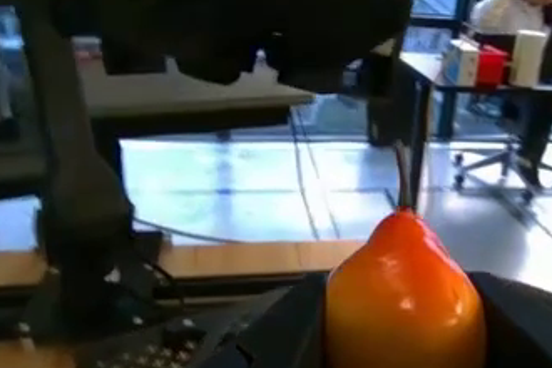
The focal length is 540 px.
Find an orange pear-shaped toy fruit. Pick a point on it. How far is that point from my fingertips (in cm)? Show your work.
Where the fingertips would meet: pixel (406, 290), depth ≈ 10.9 cm
Orange pear-shaped toy fruit: pixel (403, 315), depth ≈ 8.8 cm
Ahead = object depth - fingertip depth = 8.8 - 10.9 = -2.1 cm
Right of the fingertips ≈ -0.2 cm
Down from the fingertips ≈ 0.1 cm
Total distance = √(ahead² + right² + down²) = √((-2.1)² + (-0.2)² + 0.1²) = 2.1 cm
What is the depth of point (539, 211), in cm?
308.7
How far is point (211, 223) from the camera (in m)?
2.669
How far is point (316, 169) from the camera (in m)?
3.400
